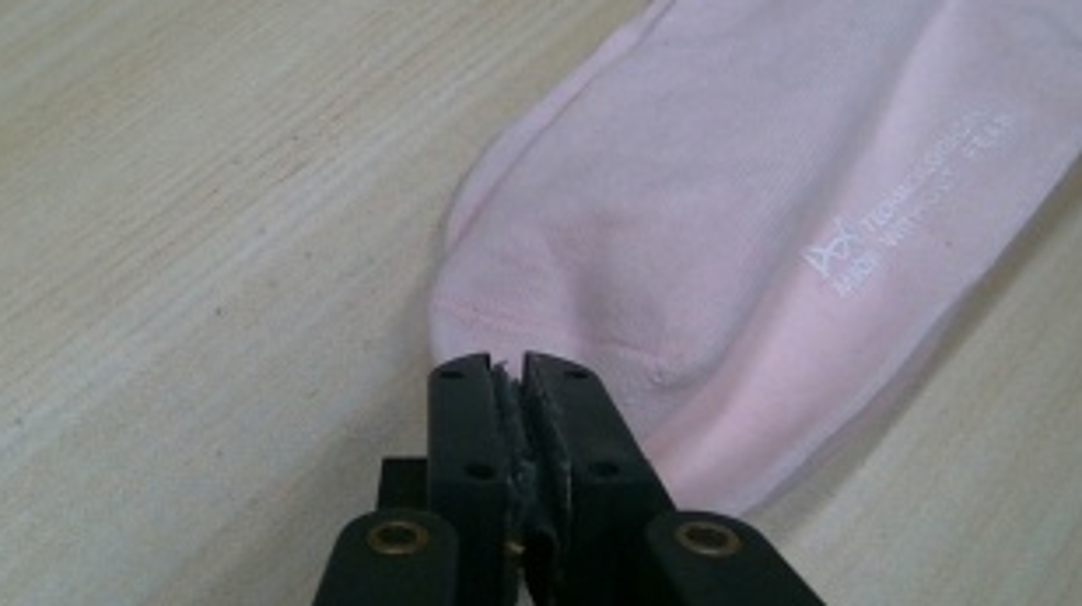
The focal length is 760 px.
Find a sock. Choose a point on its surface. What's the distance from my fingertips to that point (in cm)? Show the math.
Where the fingertips would meet: at (506, 432), depth ≈ 11.4 cm
Sock: at (733, 222), depth ≈ 11.4 cm
Ahead = object depth - fingertip depth = 11.4 - 11.4 = 0.0 cm
Right of the fingertips ≈ 3.4 cm
Down from the fingertips ≈ -3.2 cm
Distance = √(ahead² + right² + down²) = √(0.0² + 3.4² + (-3.2)²) = 4.7 cm
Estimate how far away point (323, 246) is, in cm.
12.9
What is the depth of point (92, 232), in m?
0.127
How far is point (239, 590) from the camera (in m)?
0.109
